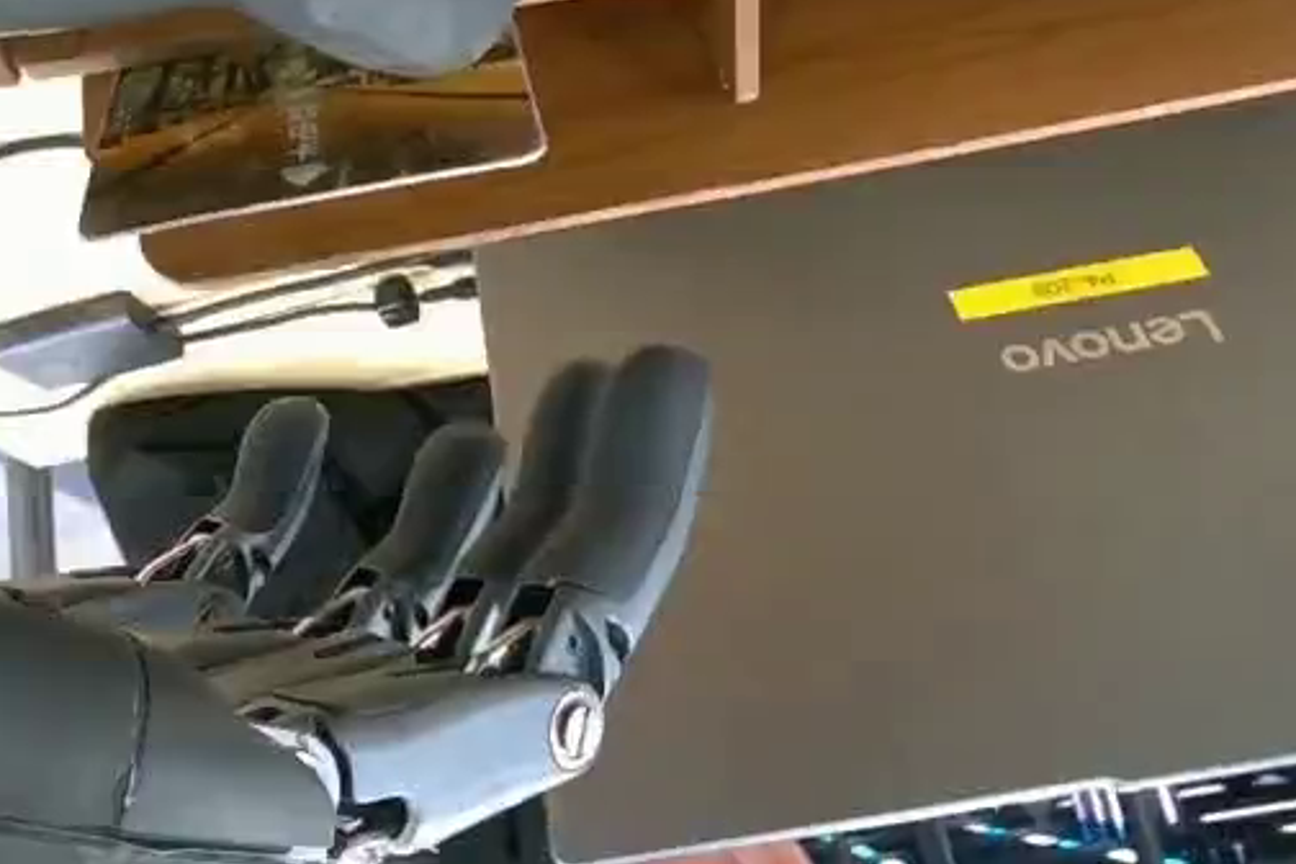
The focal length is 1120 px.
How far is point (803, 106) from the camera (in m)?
0.178
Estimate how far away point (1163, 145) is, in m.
0.373
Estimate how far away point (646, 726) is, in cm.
28.8
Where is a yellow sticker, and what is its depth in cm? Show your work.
Position in the image: (1148, 271)
Edge pixels: (954, 306), (1202, 261)
Size in pixels = √((1202 − 954)² + (306 − 261)²) = 252 px
Physical size ≈ 7.6 cm
Distance = focal length × physical size / size in pixels = 1120 × 7.6 / 252 = 33.8 cm
